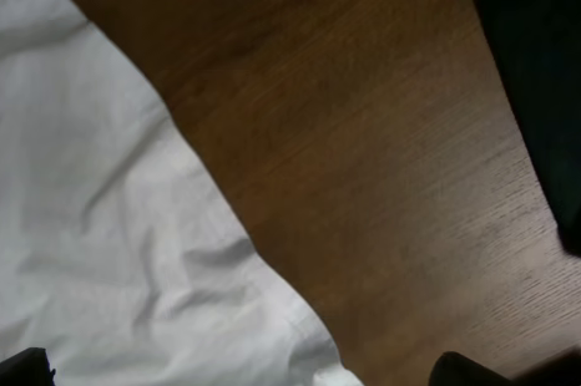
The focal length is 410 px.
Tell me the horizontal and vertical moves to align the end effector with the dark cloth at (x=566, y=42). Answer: right by 19.5 cm, up by 7.0 cm
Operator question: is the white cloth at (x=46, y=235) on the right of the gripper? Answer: no
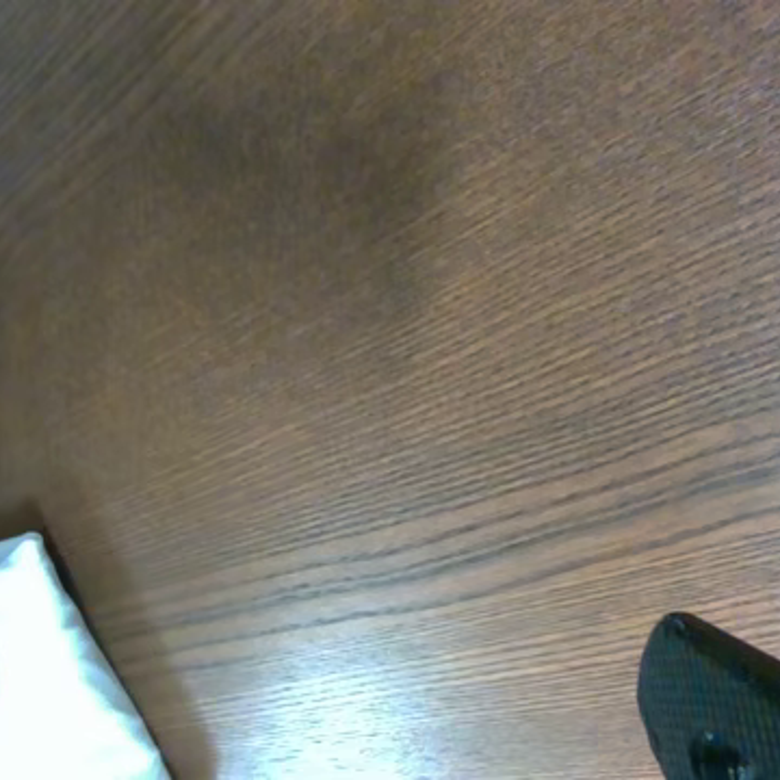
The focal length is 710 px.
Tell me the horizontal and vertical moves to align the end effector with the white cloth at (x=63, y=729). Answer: left by 11.1 cm, down by 19.4 cm
